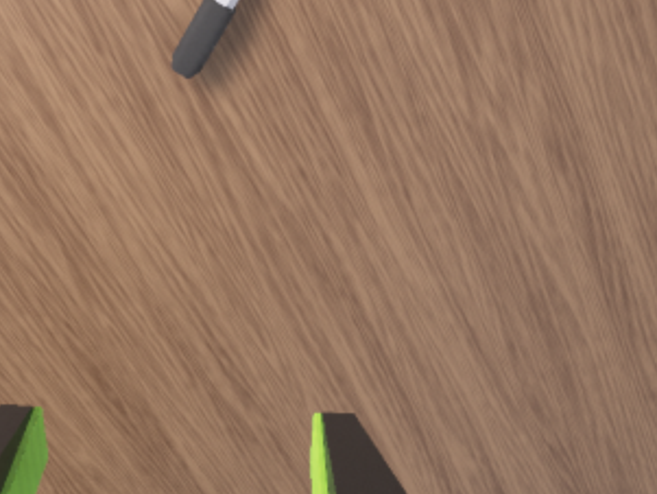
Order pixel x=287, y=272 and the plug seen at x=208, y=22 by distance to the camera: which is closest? The closer one is the plug seen at x=208, y=22.
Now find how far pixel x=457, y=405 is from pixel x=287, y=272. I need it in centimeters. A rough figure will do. I get 14 centimeters.
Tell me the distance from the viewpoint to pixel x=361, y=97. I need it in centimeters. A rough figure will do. I'd say 38 centimeters.
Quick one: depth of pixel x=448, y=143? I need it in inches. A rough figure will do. Depth: 15 inches.
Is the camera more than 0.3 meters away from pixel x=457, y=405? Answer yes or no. yes
